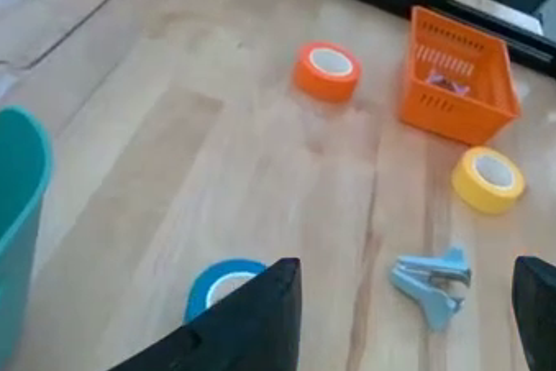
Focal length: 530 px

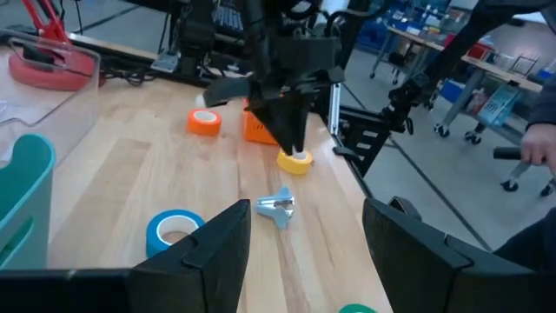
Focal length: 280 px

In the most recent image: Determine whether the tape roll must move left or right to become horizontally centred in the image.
right
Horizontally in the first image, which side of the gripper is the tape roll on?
right
